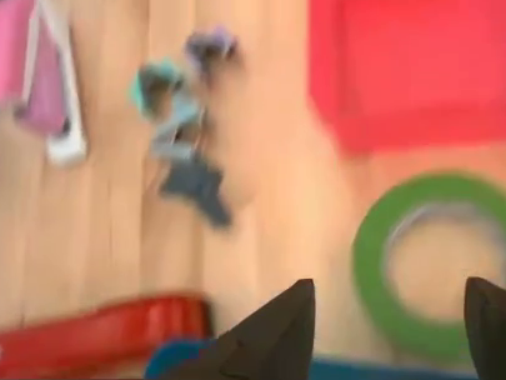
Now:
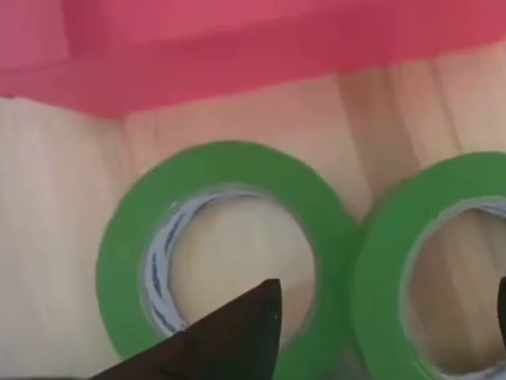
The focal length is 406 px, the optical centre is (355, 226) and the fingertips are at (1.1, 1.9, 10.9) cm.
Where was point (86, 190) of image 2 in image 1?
[337, 202]
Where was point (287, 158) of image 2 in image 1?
[486, 189]
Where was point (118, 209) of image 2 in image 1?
[367, 213]
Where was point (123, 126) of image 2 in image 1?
[368, 163]
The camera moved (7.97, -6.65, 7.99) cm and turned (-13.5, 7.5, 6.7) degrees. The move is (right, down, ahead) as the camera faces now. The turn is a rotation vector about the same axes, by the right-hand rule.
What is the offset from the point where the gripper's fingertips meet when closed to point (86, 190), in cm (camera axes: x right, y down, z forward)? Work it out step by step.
Same point in image 1: (337, 202)
Lens distortion: small
Corrected for the turn = (337, 202) rotated by (13.5, -7.5, -6.7) degrees = (272, 107)
Disparity in x = 272 - 86 = 186 px
Pixels from centre = 272 - 355 = -83 px
Depth = (focal length × move right - pixels from centre × move ahead) / disparity = (406 × 7.97 - (-83) × 7.99) / 186 = (3235.82 - (-663.17)) / 186 = 3898.99 / 186 = 21.0 cm
Right of the camera = (x - centre x) × depth / focal length = (86 - 355) × 21.0 / 406 = -13.9 cm
Down from the camera = (y - centre y) × depth / focal length = (190 - 226) × 21.0 / 406 = -1.9 cm
From the fingertips = (right, down, depth) - fingertips = (-13.9, -1.9, 21.0) - (1.1, 1.9, 10.9) = (-15.0, -3.8, 10.1) cm
Between the fingers? no
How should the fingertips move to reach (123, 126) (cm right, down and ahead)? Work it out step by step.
Same point in image 1: (368, 163)
Lens distortion: small
Corrected for the turn = (368, 163) rotated by (13.5, -7.5, -6.7) degrees = (300, 61)
Disparity in x = 300 - 123 = 177 px
Pixels from centre = 300 - 355 = -55 px
Depth = (focal length × move right - pixels from centre × move ahead) / disparity = (406 × 7.97 - (-55) × 7.99) / 177 = (3235.82 - (-439.45)) / 177 = 3675.27 / 177 = 20.8 cm
Right of the camera = (x - centre x) × depth / focal length = (123 - 355) × 20.8 / 406 = -11.9 cm
Down from the camera = (y - centre y) × depth / focal length = (126 - 226) × 20.8 / 406 = -5.1 cm
From the fingertips = (right, down, depth) - fingertips = (-11.9, -5.1, 20.8) - (1.1, 1.9, 10.9) = (-13.0, -7.0, 9.9) cm
Between the fingers? no
